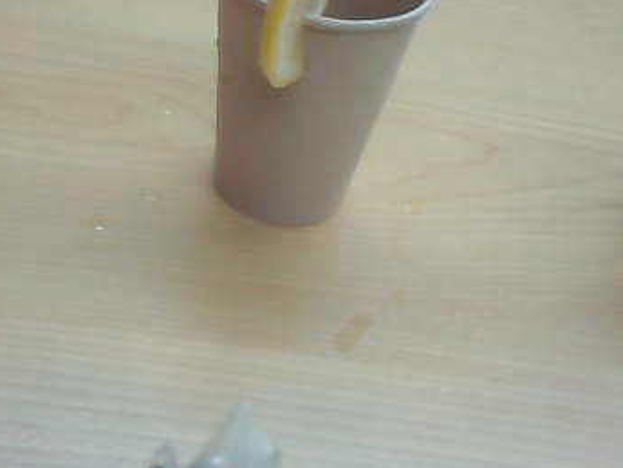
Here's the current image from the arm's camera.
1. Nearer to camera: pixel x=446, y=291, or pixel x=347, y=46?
Comparing how far pixel x=446, y=291 and pixel x=347, y=46 are from the camera, the nearer is pixel x=347, y=46.
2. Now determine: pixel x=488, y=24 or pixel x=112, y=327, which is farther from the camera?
From the camera's viewpoint, the farther of pixel x=488, y=24 and pixel x=112, y=327 is pixel x=488, y=24.
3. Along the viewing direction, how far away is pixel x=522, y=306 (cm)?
The camera sees pixel x=522, y=306 at a depth of 30.4 cm.
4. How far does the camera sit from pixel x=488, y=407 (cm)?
The distance between the camera and pixel x=488, y=407 comes out to 26.6 cm.
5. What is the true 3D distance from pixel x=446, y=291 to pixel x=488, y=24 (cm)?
Pixel x=446, y=291 and pixel x=488, y=24 are 23.4 cm apart.
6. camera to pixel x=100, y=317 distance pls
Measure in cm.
The picture puts pixel x=100, y=317 at a depth of 26.0 cm.
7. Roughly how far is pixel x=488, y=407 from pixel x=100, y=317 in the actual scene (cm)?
The estimated distance from pixel x=100, y=317 to pixel x=488, y=407 is 12.5 cm.
